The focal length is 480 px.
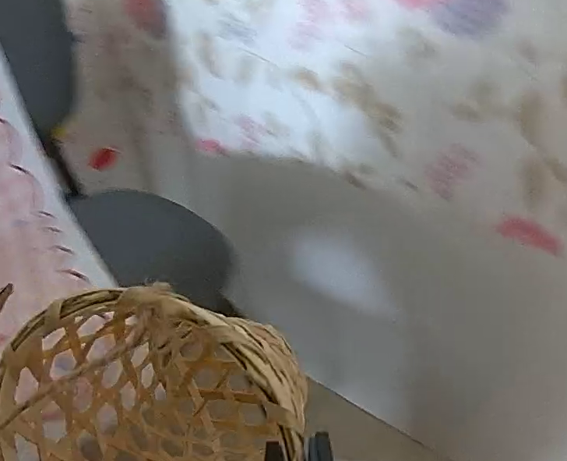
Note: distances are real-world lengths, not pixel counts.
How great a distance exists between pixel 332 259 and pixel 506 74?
0.364 metres

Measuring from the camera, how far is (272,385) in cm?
12.3

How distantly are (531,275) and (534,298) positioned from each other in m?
0.026

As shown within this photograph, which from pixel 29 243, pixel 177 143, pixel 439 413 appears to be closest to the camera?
pixel 29 243

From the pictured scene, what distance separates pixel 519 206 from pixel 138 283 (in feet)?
1.148

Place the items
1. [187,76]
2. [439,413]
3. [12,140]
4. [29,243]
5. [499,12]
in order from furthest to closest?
1. [187,76]
2. [439,413]
3. [12,140]
4. [29,243]
5. [499,12]

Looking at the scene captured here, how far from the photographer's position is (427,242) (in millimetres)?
534

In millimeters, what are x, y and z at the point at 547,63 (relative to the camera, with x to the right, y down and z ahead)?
(219, -155, 351)

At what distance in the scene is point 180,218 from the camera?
417 mm

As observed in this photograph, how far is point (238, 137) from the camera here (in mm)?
701

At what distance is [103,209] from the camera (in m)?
0.487

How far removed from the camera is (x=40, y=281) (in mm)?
376

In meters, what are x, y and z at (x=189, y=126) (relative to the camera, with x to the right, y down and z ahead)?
(-0.153, -0.175, 0.775)

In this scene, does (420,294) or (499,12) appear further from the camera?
(420,294)

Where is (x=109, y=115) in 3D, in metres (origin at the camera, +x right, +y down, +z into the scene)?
(-0.336, -0.237, 0.887)

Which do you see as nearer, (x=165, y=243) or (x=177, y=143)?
(x=165, y=243)

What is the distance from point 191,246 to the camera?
1.219ft

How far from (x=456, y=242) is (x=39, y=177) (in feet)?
1.639

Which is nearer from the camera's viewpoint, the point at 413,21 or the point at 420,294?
the point at 413,21

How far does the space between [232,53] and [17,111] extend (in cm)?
28.8

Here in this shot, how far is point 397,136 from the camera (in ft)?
1.653

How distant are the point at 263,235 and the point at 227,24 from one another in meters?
0.333

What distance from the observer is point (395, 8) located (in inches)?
17.10
